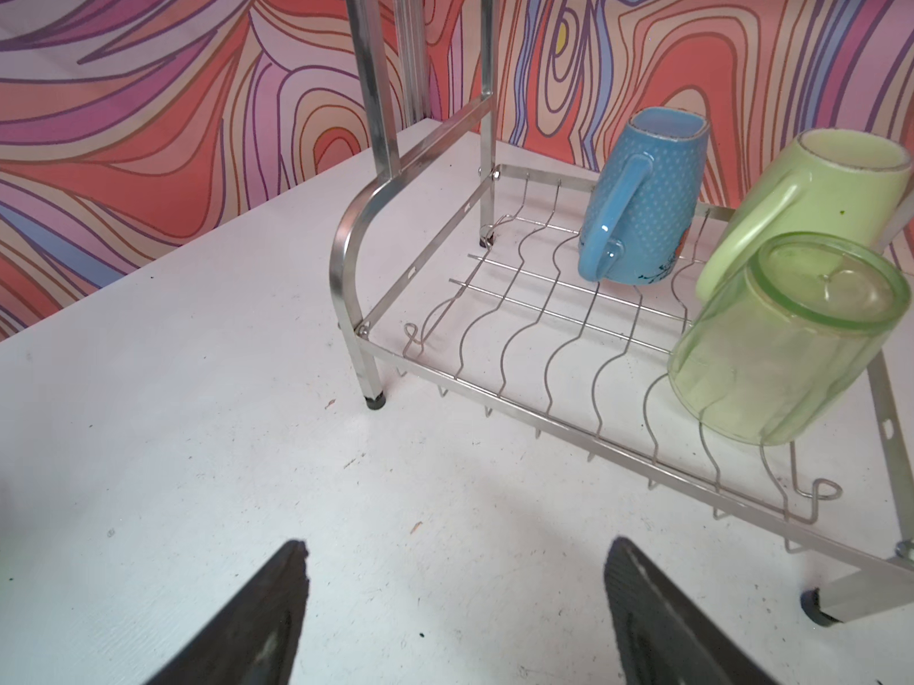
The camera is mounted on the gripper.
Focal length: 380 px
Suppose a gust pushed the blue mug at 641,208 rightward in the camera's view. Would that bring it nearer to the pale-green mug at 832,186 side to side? yes
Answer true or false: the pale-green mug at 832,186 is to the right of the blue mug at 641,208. true
